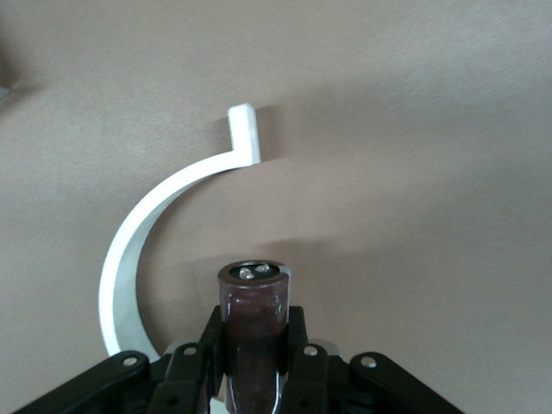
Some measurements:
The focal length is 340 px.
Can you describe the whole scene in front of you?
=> My black gripper is at the bottom of the view, with a dark brown cylindrical capacitor with two metal terminals on its top between the fingers. Behind it, a white curved piece with a short bent end rests on a plain beige-grey surface. A small part of another object is just visible at the left edge.
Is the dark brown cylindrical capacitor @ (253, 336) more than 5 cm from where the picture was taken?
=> yes
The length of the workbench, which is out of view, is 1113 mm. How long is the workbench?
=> The workbench is 1113 mm long.
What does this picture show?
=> It shows a black gripper around a dark brown cylinder, with a white curved piece lying on a plain beige-grey surface.
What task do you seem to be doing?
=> Gripping a dark brown capacitor
